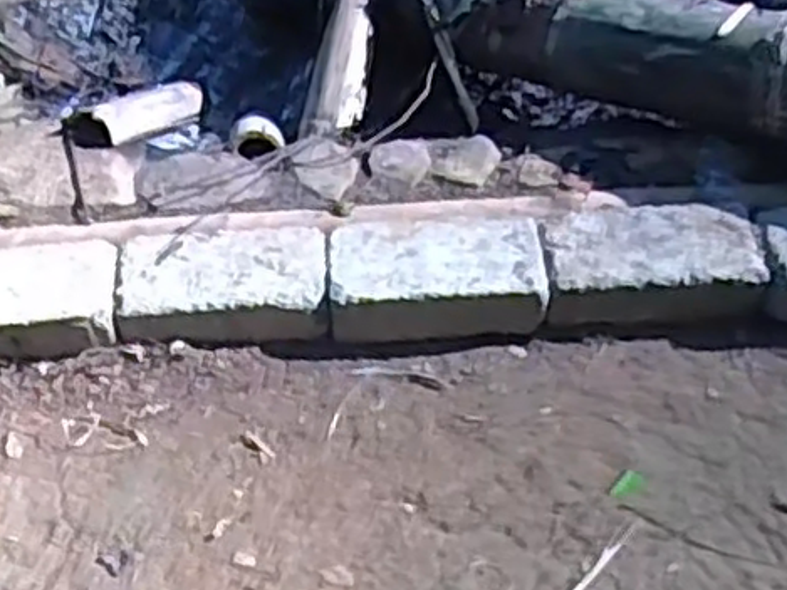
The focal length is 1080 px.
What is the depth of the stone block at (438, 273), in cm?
109.0
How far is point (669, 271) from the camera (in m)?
1.05
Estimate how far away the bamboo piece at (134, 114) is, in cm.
131.6
